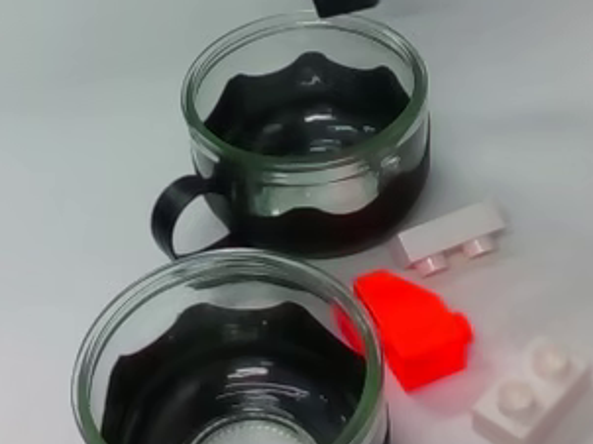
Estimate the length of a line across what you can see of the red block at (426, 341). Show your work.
Physical size ~ 3.0 cm
Opposite edges: (398, 277), (442, 376)
Apparent size = sqrt((442 - 398)**2 + (376 - 277)**2) = 108 px
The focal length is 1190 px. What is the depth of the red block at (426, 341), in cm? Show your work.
Distance = focal length * physical size / apparent size = 1190 * 3.0 / 108 = 33.1 cm
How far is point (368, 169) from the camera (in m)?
0.357
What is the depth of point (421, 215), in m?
0.380
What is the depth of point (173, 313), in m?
0.325
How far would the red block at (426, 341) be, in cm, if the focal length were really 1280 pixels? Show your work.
Distance = focal length * physical size / apparent size = 1280 * 3.0 / 108 = 35.6 cm
